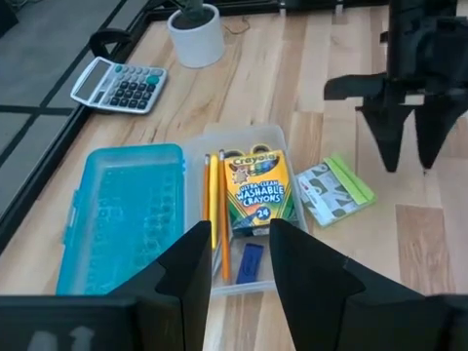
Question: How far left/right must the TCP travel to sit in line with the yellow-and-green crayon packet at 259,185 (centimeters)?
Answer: 4.8 centimeters right

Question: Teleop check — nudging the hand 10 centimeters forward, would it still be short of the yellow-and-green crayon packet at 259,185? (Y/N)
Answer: Y

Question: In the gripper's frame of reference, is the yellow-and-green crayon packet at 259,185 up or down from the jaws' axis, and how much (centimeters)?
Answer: 7.9 centimeters down

